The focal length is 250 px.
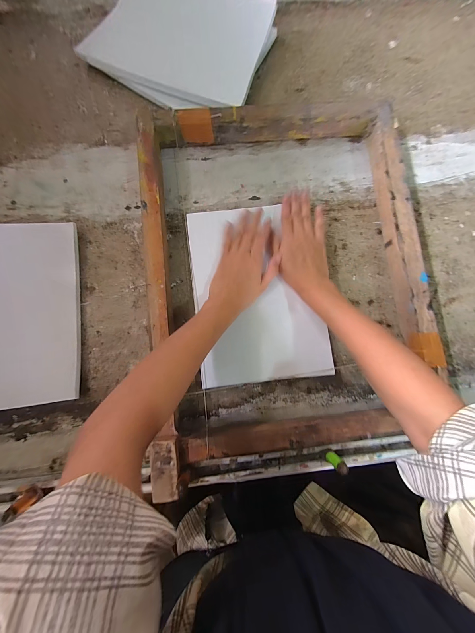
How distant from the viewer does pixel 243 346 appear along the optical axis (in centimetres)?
38.3

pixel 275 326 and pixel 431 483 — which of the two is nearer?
pixel 431 483

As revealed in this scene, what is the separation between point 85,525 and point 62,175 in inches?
19.42

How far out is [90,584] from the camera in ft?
0.414

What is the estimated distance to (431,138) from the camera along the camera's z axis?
1.507 feet

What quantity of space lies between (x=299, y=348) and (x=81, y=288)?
34.6cm

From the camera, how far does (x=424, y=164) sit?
45.0cm

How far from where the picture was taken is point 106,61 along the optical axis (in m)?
0.438

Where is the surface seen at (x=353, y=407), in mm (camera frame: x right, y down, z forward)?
(177, 140, 390)

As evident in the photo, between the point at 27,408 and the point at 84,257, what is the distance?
23.8cm

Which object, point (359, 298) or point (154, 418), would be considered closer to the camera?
point (154, 418)

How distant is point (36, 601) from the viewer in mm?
118

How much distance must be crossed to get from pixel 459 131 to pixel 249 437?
2.086 ft

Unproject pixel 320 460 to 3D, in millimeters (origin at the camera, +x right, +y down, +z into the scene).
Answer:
(113, 198, 350)

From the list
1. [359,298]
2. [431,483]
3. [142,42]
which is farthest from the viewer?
[142,42]

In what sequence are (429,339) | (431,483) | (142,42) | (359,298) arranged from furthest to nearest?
(142,42) → (359,298) → (429,339) → (431,483)

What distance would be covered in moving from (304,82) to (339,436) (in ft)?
1.963

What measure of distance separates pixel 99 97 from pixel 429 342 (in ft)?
2.177

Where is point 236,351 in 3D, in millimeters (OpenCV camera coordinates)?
(-2, 52, 381)

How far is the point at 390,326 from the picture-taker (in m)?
0.409

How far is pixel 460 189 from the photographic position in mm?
443

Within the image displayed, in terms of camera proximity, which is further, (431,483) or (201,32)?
(201,32)

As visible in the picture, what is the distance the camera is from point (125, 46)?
450 millimetres
